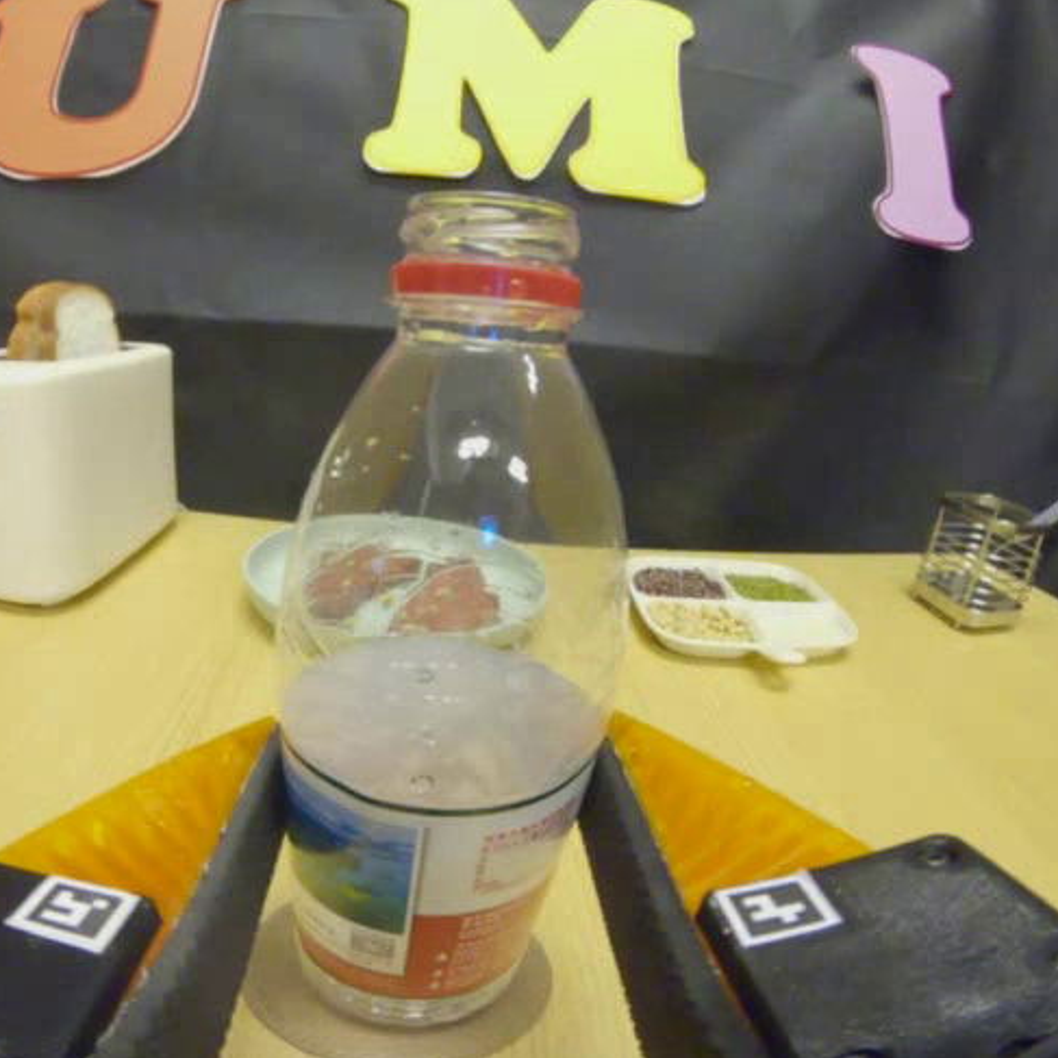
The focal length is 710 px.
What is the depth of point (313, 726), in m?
0.106
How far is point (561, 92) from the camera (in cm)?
63.0
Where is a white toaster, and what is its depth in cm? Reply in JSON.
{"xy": [38, 472], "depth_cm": 36.2}
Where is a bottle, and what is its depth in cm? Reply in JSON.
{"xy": [450, 668], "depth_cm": 10.0}
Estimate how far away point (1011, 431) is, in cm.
70.6
